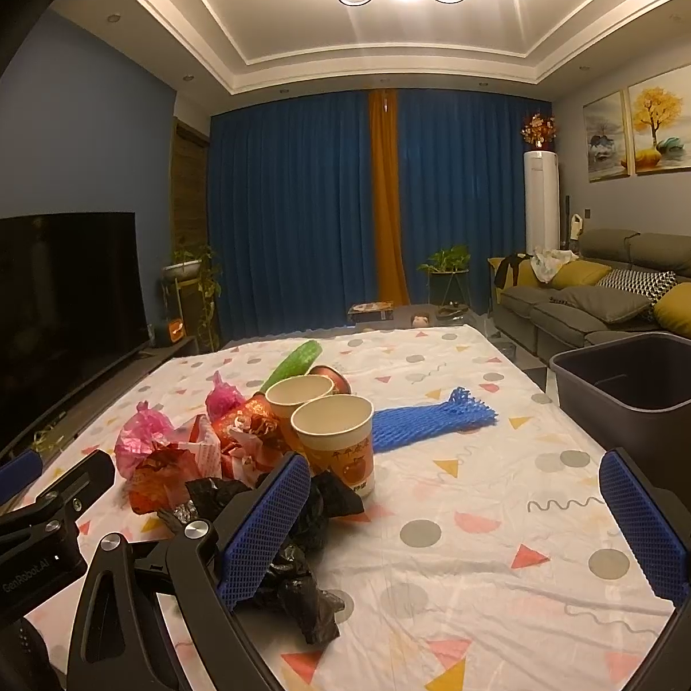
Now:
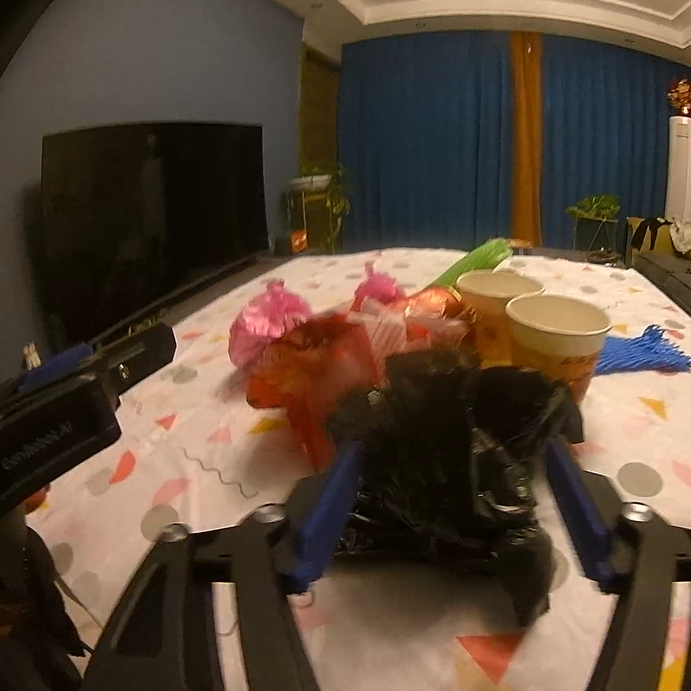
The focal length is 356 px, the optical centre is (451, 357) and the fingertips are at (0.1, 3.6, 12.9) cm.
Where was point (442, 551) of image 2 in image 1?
[258, 598]
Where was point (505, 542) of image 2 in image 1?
[282, 588]
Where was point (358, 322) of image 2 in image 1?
[186, 448]
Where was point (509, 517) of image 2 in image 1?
[282, 572]
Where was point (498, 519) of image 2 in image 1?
[276, 574]
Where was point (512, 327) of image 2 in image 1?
[296, 432]
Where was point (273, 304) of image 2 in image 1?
[141, 426]
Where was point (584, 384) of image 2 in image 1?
[362, 465]
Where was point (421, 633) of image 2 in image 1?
[260, 653]
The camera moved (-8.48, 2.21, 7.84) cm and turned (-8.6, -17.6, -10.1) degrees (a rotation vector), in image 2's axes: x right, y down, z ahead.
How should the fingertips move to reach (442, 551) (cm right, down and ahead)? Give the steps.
Same point in image 1: (258, 598)
Lens distortion: too large to triangulate
Depth by eye ≈ 13.6 cm
Right of the camera ≈ -0.4 cm
Down from the camera ≈ 8.3 cm
Offset = (right, down, depth) − fingertips = (-0.4, 8.3, 13.6) − (0.1, 3.6, 12.9) = (-0.5, 4.7, 0.7) cm
Between the fingers? no
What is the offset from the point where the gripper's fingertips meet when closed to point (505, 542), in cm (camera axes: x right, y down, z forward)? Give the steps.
Same point in image 1: (282, 588)
Lens distortion: too large to triangulate
Depth by eye ≈ 11.2 cm
Right of the camera ≈ 1.9 cm
Down from the camera ≈ 6.5 cm
Offset = (right, down, depth) − fingertips = (1.9, 6.5, 11.2) − (0.1, 3.6, 12.9) = (1.8, 2.9, -1.7) cm
Between the fingers? no
